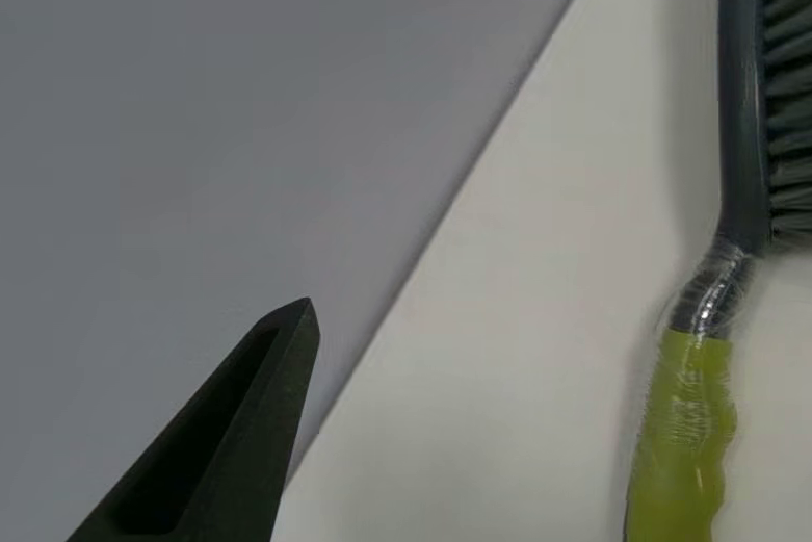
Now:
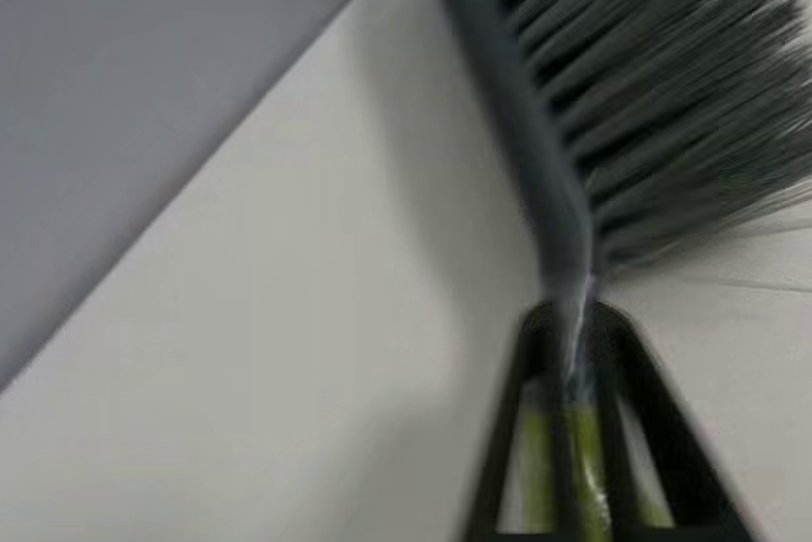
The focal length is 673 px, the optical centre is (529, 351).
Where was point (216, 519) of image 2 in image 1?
[521, 412]
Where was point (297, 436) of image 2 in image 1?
[571, 353]
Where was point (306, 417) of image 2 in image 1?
[575, 339]
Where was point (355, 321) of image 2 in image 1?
[606, 263]
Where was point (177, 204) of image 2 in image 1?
[470, 183]
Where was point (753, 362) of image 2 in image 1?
out of view
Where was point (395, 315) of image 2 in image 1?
[636, 256]
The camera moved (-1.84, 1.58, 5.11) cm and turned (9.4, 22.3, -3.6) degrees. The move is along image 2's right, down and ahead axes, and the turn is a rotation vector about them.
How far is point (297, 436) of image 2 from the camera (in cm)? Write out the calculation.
Same point in image 1: (571, 353)
Lens distortion: small
Without the rotation = (571, 353) rotated by (-9.4, -22.3, 3.6) degrees = (295, 463)
Disparity in y = 463 - 436 = 27 px
Pixels from centre = 463 - 351 = 112 px
Depth = (focal length * move down - pixels from centre * move ahead) / disparity = (673 * 1.58 - 112 * 5.11) / 27 = (1063.34 - 572.32) / 27 = 491.02 / 27 = 18.2 cm
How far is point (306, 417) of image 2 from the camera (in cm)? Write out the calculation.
Same point in image 1: (575, 339)
Lens distortion: small
Without the rotation = (575, 339) rotated by (-9.4, -22.3, 3.6) degrees = (301, 448)
Disparity in y = 448 - 417 = 31 px
Pixels from centre = 448 - 351 = 97 px
Depth = (focal length * move down - pixels from centre * move ahead) / disparity = (673 * 1.58 - 97 * 5.11) / 31 = (1063.34 - 495.67) / 31 = 567.67 / 31 = 18.3 cm
